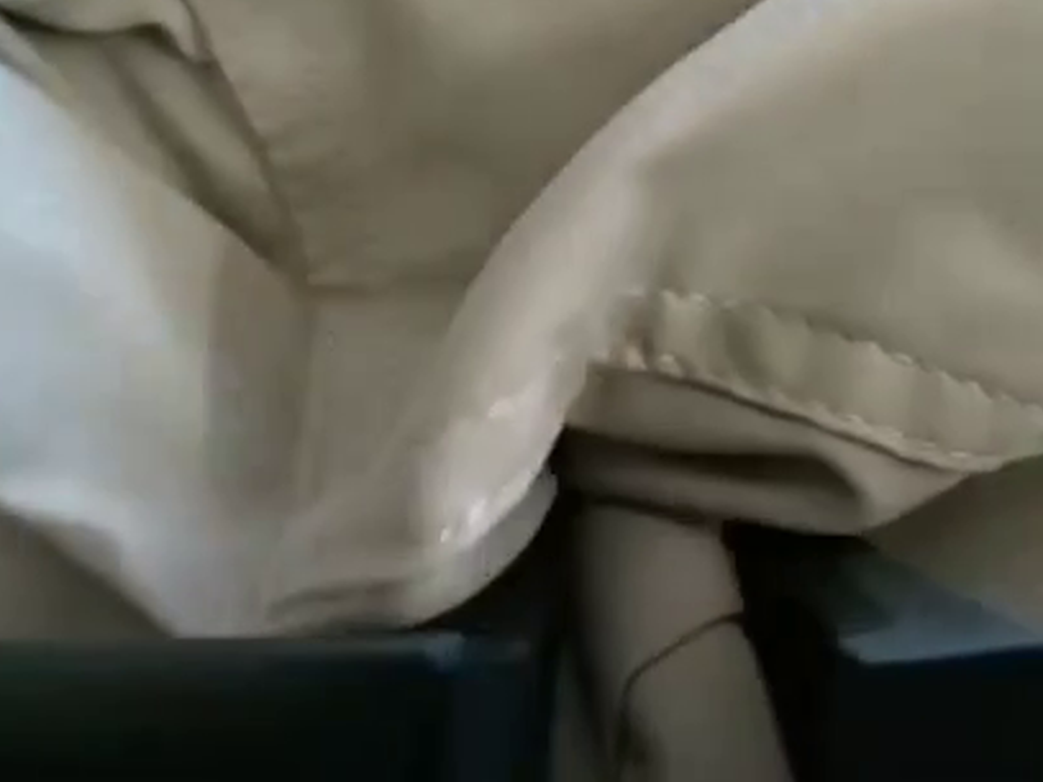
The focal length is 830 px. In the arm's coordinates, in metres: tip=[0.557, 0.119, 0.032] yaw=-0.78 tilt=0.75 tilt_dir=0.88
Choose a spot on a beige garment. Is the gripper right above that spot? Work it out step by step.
Beige garment: pixel (647, 590)
Where the gripper would land: (620, 465)
Error right in the picture ≈ 0.002 m
Error up in the picture ≈ -0.018 m
Picture right, in the arm's axes = (cos(yaw), sin(yaw)) = (cos(-0.78), sin(-0.78)) = (0.711, -0.703)
Picture up, in the arm's axes = (-sin(yaw), cos(yaw)) = (0.703, 0.711)
Move = error right × picture right + error up × picture up = 0.002 × (0.711, -0.703) + (-0.018) × (0.703, 0.711) = (-0.011, -0.014) m
Goal = tip + move = (0.557, 0.119) + (-0.011, -0.014) = (0.546, 0.105) m
Length of the move = √((-0.011)² + (-0.014)²) = 0.018 m
Lined up (within 0.02 m)? 0.018 < 0.02, so yes
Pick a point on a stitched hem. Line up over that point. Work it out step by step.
Stitched hem: pixel (813, 373)
Where the gripper would land: (620, 465)
Error right in the picture ≈ 0.018 m
Error up in the picture ≈ 0.002 m
Picture right, in the arm's axes = (cos(yaw), sin(yaw)) = (cos(-0.78), sin(-0.78)) = (0.711, -0.703)
Picture up, in the arm's axes = (-sin(yaw), cos(yaw)) = (0.703, 0.711)
Move = error right × picture right + error up × picture up = 0.018 × (0.711, -0.703) + 0.002 × (0.703, 0.711) = (0.014, -0.011) m
Goal = tip + move = (0.557, 0.119) + (0.014, -0.011) = (0.571, 0.108) m
Length of the move = √(0.014² + (-0.011)²) = 0.018 m
Lined up to begin with (within 0.02 m)? 0.018 < 0.02, so yes
